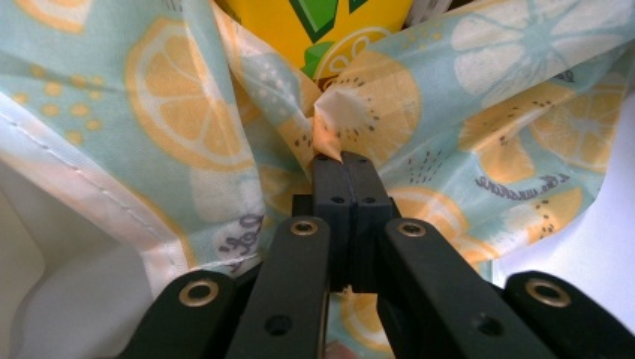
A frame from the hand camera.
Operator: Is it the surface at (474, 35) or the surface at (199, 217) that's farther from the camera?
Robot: The surface at (474, 35)
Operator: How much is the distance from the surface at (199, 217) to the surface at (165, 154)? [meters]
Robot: 0.018 m
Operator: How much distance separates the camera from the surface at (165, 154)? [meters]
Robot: 0.078 m
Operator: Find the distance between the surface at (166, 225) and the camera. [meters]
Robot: 0.083 m
